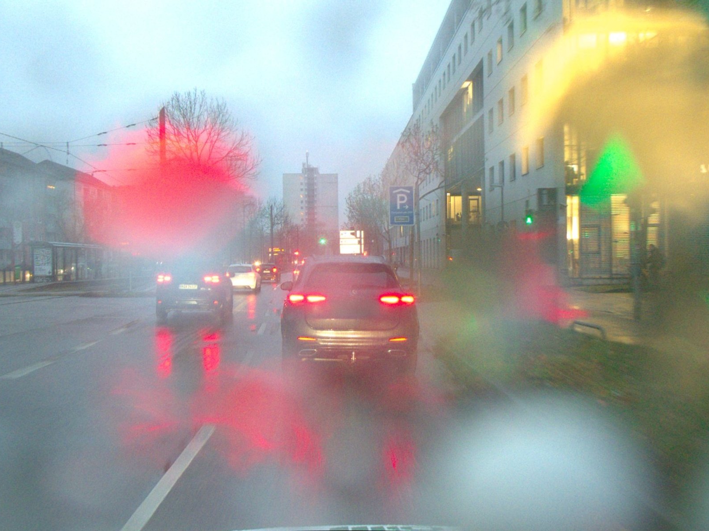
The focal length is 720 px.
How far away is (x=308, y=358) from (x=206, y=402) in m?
1.35

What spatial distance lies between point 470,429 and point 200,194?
127 ft

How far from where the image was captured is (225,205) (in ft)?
193

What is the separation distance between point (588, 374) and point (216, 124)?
37.4m

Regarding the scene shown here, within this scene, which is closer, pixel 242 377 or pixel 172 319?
pixel 242 377

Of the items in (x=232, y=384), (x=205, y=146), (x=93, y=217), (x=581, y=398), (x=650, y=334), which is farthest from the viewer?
(x=93, y=217)

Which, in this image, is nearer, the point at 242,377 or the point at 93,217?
the point at 242,377

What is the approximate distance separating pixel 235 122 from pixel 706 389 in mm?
40317

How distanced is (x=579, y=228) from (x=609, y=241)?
1408 millimetres

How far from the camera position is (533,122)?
3532cm

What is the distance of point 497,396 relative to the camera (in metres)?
8.25

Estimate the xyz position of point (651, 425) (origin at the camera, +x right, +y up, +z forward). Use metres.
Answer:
(2.33, -1.20, 5.64)

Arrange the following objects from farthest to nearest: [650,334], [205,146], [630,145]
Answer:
1. [205,146]
2. [630,145]
3. [650,334]

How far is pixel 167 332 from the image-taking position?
61.2 ft

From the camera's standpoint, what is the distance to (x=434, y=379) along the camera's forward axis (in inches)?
342

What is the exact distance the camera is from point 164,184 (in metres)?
33.8

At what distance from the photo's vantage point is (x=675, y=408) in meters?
6.09

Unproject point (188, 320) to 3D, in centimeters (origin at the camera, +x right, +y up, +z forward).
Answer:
(-434, -137, 1867)

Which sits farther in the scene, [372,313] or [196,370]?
[196,370]

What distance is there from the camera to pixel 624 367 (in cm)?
852

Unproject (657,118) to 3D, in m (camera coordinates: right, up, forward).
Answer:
(2.86, 1.33, 6.79)

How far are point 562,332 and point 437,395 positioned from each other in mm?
5220

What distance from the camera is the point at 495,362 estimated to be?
9.46 metres
